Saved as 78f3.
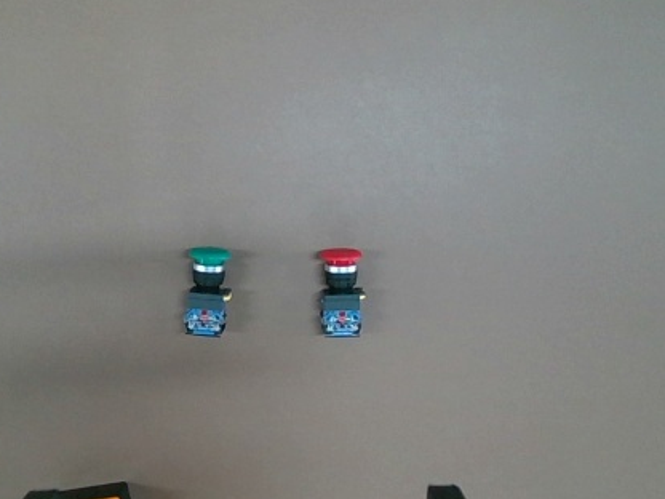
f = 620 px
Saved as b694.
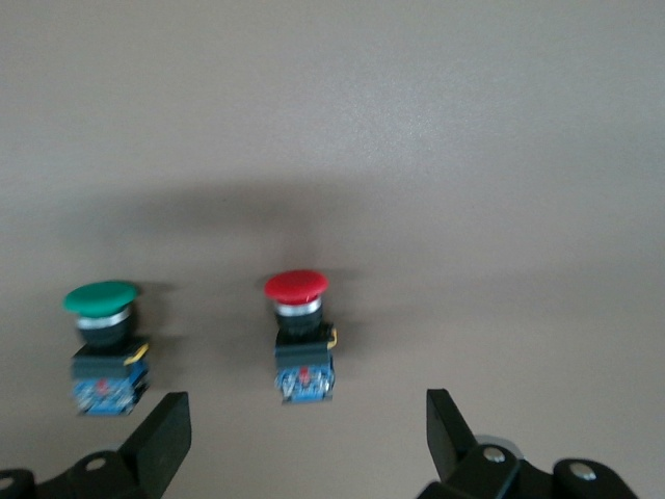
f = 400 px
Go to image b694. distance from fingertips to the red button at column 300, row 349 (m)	0.083
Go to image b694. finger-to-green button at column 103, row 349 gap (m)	0.159
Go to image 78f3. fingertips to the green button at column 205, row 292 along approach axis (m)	0.401
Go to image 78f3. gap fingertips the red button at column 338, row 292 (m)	0.406
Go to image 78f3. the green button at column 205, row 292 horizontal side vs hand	left
